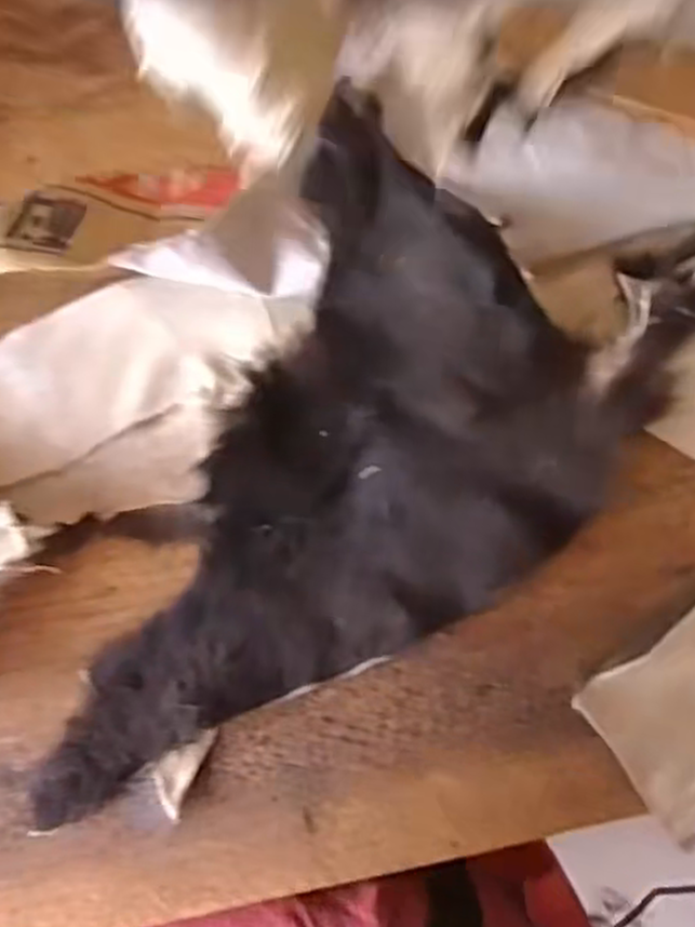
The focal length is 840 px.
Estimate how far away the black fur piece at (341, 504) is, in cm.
42.2
